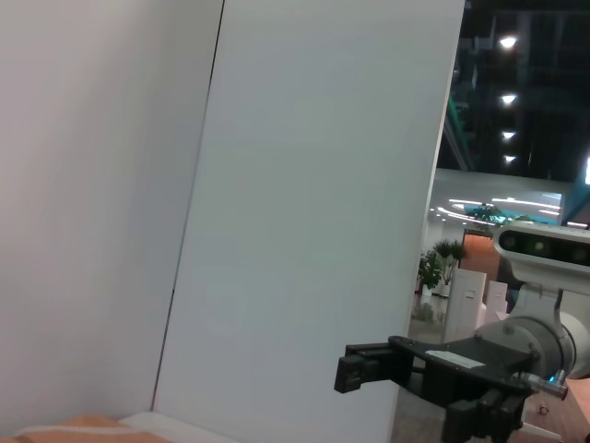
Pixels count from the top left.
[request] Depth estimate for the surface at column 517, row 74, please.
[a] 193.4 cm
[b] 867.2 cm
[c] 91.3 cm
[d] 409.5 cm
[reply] d
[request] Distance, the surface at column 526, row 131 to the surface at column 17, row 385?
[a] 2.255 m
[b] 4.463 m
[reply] b
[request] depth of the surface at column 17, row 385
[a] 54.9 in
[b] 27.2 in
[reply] b
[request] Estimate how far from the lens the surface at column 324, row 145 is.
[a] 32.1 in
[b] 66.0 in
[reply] a
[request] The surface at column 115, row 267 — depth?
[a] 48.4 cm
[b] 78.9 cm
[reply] b
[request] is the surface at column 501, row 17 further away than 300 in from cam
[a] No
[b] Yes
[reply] a
